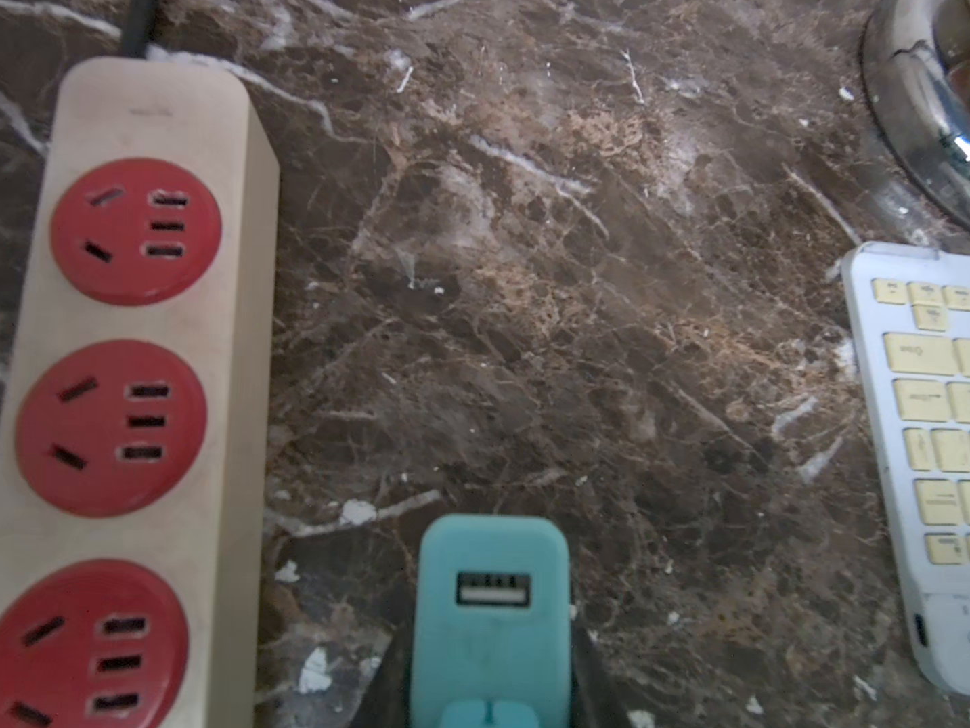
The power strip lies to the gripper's left.
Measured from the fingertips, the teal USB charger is 0.03 m away.
